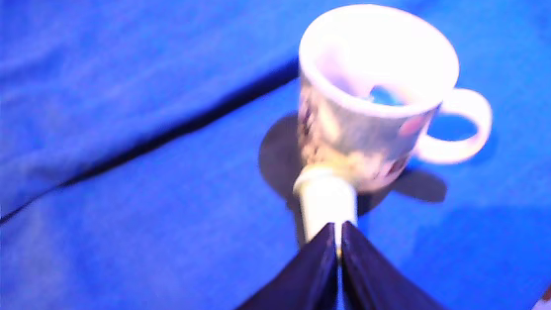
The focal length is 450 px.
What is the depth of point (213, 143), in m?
0.278
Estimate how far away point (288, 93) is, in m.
0.312
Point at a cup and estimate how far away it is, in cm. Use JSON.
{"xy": [359, 48], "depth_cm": 26.8}
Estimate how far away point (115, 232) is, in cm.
23.6
